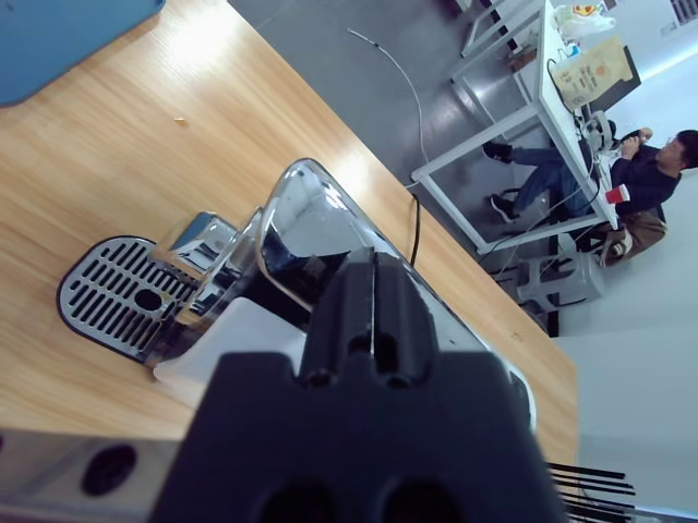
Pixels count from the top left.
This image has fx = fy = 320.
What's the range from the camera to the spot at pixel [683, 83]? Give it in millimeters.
2967
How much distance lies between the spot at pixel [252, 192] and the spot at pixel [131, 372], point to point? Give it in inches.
8.2
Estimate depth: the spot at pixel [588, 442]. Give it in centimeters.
191.6
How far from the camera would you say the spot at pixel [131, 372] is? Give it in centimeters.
25.5
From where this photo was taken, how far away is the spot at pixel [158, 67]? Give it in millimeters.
321
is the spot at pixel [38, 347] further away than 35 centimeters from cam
no
